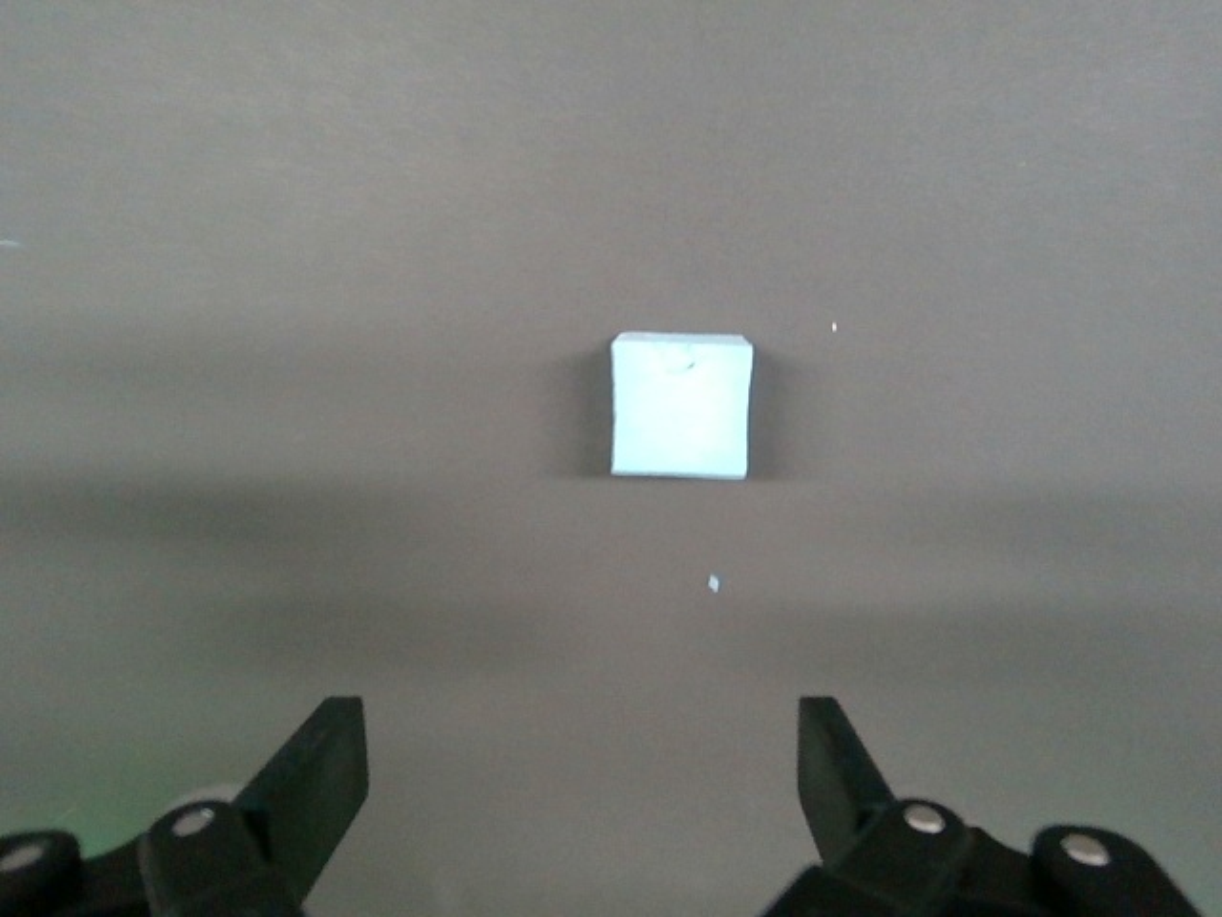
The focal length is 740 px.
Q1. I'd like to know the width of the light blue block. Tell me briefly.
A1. About 5.9 cm, judging by the image.

